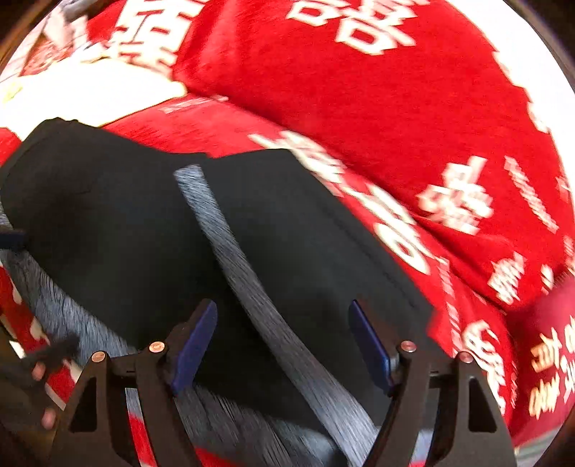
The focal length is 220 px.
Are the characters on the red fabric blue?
No, they're whitish
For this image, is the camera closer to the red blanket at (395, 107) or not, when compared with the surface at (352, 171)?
yes
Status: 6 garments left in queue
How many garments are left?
There are 6 garments left in the queue.
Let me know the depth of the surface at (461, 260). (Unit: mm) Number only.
407
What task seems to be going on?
The gripper seems to be handling or folding a garment.
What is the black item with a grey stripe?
A piece of clothing, likely pants
